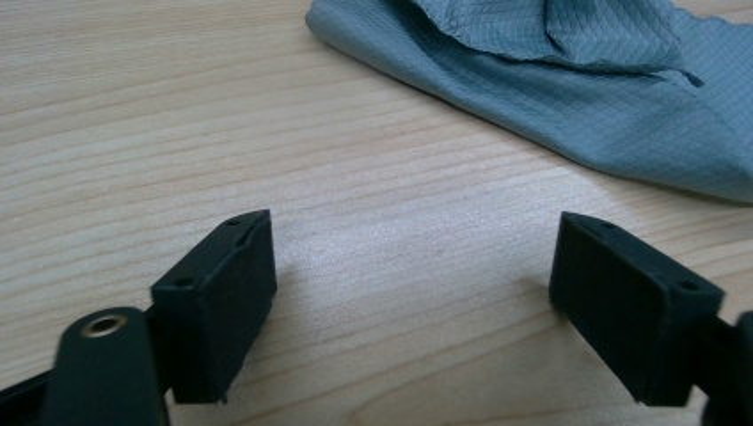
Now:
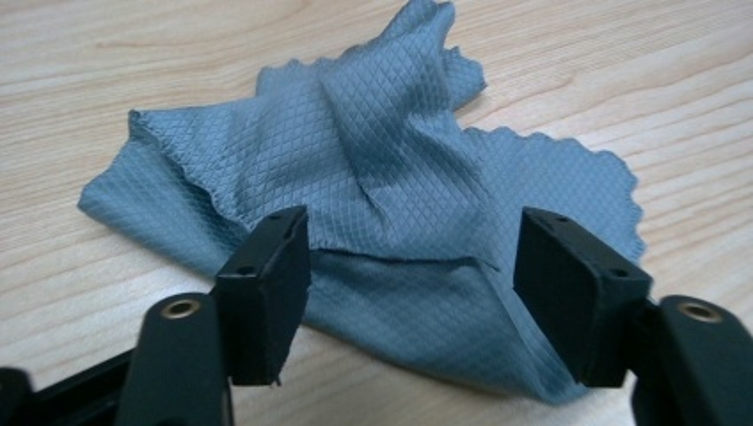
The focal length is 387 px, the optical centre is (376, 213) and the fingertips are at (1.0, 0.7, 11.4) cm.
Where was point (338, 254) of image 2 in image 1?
[540, 67]
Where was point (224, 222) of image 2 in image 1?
[438, 36]
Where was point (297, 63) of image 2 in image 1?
out of view
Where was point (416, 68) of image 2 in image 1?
out of view
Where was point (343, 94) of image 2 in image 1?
out of view
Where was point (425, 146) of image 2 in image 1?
out of view
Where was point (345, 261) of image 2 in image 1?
[546, 75]
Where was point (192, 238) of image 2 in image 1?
[402, 51]
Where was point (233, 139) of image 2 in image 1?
out of view
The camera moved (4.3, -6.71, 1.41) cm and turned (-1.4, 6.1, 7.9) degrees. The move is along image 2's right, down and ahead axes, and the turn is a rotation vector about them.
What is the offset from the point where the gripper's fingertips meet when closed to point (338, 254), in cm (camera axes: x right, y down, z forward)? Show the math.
In image 1: (540, 67)
Lens distortion: small
With the camera's turn undone = (540, 67) rotated by (1.4, -6.1, -7.9) degrees = (473, 44)
Parallax in y = 44 − 254 = -210 px
Pixels from centre = 44 − 213 = -169 px
Depth = (focal length × move down − pixels from centre × move ahead) ÷ parallax = (387 × (-6.71) − (-169) × 1.41) ÷ (-210) = (-2596.77 − (-238.29)) ÷ (-210) = -2358.48 ÷ (-210) = 11.2 cm
Right of the camera = (x − centre x) × depth ÷ focal length = (338 − 376) × 11.2 ÷ 387 = -1.1 cm
Down from the camera = (y − centre y) × depth ÷ focal length = (254 − 213) × 11.2 ÷ 387 = 1.2 cm
From the fingertips = (right, down, depth) − fingertips = (-1.1, 1.2, 11.2) − (1.0, 0.7, 11.4) = (-2.1, 0.5, -0.2) cm
If I closed now, would that point be between the fingertips? maybe
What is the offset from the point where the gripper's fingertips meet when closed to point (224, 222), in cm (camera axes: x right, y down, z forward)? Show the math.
In image 1: (438, 36)
Lens distortion: small
With the camera's turn undone = (438, 36) rotated by (1.4, -6.1, -7.9) degrees = (371, 22)
Parallax in y = 22 − 222 = -200 px
Pixels from centre = 22 − 213 = -191 px
Depth = (focal length × move down − pixels from centre × move ahead) ÷ parallax = (387 × (-6.71) − (-191) × 1.41) ÷ (-200) = (-2596.77 − (-269.31)) ÷ (-200) = -2327.46 ÷ (-200) = 11.6 cm
Right of the camera = (x − centre x) × depth ÷ focal length = (224 − 376) × 11.6 ÷ 387 = -4.6 cm
Down from the camera = (y − centre y) × depth ÷ focal length = (222 − 213) × 11.6 ÷ 387 = 0.3 cm
From the fingertips = (right, down, depth) − fingertips = (-4.6, 0.3, 11.6) − (1.0, 0.7, 11.4) = (-5.6, -0.4, 0.2) cm
If I closed now, would that point be between the fingertips? no
